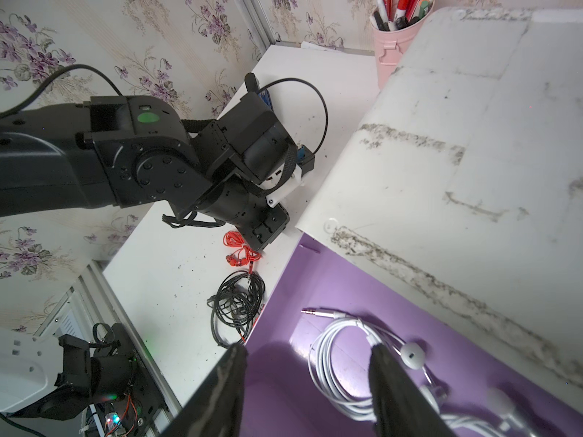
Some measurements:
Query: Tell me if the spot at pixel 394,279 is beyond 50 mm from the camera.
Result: Yes
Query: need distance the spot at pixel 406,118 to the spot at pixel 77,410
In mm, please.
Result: 532 mm
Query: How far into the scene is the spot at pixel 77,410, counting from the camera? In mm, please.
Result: 362 mm
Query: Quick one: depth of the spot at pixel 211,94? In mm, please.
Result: 687 mm
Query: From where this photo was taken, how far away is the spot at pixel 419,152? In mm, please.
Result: 145 mm
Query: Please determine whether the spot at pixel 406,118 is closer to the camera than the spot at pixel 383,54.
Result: Yes
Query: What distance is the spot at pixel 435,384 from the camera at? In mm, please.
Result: 161 mm
